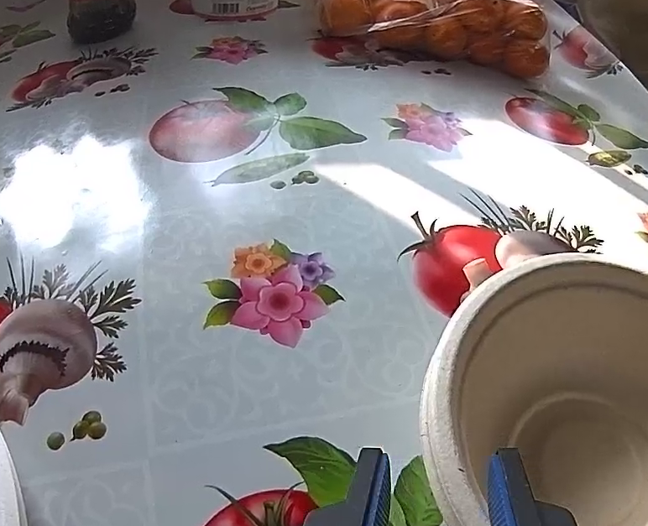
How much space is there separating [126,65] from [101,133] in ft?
0.330

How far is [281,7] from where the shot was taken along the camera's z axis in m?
0.472

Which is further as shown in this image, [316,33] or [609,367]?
[316,33]

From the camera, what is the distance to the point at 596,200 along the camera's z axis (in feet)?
0.966

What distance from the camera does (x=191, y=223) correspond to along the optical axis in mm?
252

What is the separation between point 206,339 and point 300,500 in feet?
0.250

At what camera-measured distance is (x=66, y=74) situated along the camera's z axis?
362 millimetres

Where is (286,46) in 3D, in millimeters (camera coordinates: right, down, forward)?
(-37, -178, 401)

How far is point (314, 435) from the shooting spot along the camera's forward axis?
18.2cm

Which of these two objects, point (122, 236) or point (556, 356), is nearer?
point (556, 356)

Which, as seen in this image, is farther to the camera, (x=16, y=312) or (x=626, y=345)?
(x=16, y=312)

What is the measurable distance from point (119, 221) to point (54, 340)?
0.072 meters

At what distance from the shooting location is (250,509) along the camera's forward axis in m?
0.162

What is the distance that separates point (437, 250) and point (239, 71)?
21.5 cm

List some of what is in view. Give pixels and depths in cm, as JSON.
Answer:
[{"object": "worktop", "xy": [169, 208], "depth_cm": 25.9}, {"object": "bowl", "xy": [614, 434], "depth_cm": 16.2}]

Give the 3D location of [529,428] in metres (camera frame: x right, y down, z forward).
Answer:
(0.071, 0.058, 0.164)

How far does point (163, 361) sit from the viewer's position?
7.83 inches

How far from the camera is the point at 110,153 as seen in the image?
0.289 metres
